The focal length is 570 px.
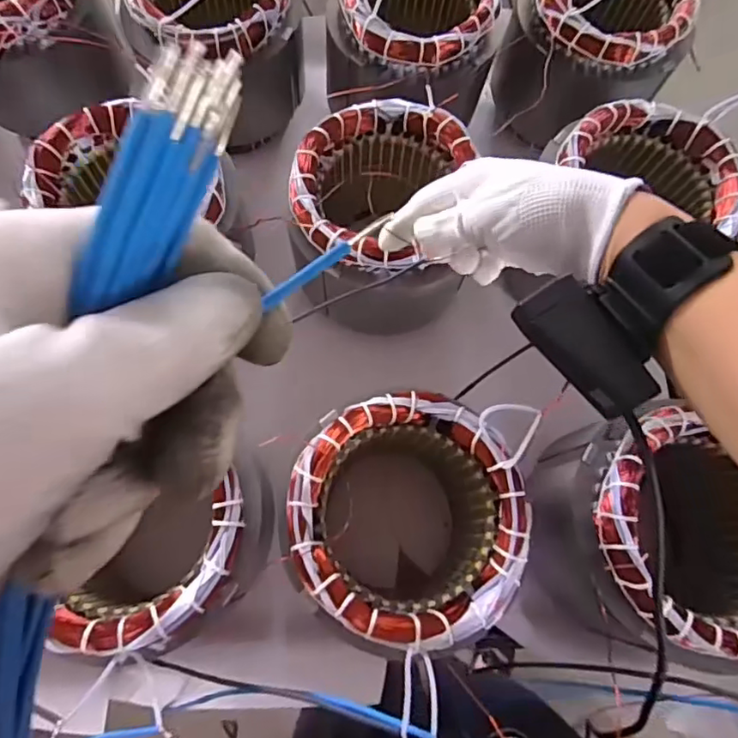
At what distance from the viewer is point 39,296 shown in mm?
102

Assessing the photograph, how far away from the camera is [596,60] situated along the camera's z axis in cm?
46.1

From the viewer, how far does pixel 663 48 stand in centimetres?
46.1

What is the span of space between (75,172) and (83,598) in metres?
0.303

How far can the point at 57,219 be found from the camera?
108 mm

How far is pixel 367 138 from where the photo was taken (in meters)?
0.439

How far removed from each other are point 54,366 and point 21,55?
1.713ft

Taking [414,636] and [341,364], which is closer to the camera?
[414,636]

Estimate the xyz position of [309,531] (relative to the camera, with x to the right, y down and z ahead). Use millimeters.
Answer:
(-35, 91, 337)

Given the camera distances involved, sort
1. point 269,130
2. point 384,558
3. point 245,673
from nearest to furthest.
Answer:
point 245,673, point 384,558, point 269,130

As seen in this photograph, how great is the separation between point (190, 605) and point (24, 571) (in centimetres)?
22.9

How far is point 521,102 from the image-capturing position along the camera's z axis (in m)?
0.556

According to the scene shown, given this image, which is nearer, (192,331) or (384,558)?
(192,331)

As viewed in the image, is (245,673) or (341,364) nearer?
(245,673)

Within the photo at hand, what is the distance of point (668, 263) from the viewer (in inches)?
9.98

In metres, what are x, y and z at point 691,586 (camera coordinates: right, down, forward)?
(0.256, 0.170, 0.489)

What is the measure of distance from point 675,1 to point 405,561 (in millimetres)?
533

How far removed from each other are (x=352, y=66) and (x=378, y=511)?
1.267 ft

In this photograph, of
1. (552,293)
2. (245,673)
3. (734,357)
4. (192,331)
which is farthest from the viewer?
(245,673)

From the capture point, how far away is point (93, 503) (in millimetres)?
118

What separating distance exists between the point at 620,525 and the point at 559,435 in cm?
17.1

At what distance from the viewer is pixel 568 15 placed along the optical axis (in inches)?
17.51

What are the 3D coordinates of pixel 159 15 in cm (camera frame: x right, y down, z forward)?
(-16.9, -28.4, 42.2)
